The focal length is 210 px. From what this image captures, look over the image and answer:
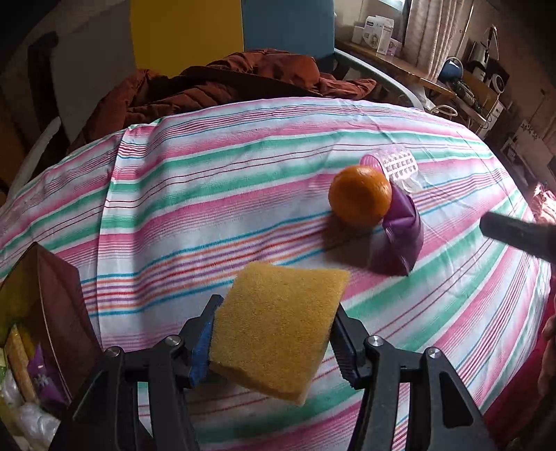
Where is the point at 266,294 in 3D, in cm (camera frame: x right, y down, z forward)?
(-0.3, 2.5, 10.2)

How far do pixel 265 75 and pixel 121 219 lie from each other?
14.05 inches

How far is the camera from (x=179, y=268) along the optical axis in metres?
0.139

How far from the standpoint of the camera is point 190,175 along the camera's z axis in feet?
0.594

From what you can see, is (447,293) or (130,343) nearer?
(130,343)

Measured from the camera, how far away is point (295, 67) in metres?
0.319

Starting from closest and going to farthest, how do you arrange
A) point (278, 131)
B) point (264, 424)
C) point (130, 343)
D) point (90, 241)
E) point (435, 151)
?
point (264, 424)
point (130, 343)
point (90, 241)
point (278, 131)
point (435, 151)

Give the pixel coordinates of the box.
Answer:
(45, 312)

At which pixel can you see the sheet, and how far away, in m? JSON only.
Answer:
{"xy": [222, 194], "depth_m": 0.173}

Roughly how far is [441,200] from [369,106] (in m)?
0.209

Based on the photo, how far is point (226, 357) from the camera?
0.084 metres

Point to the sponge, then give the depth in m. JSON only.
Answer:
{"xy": [278, 333], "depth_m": 0.088}

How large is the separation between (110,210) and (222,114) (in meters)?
0.180

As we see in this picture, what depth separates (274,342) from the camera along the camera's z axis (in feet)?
0.282

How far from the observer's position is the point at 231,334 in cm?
9.1

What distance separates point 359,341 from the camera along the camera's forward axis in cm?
7.5

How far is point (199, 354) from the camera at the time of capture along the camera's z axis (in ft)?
0.245

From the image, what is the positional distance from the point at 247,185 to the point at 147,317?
0.439ft

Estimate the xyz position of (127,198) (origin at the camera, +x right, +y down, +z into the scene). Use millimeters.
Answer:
(-145, -43, 174)

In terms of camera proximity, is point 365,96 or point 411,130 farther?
point 365,96
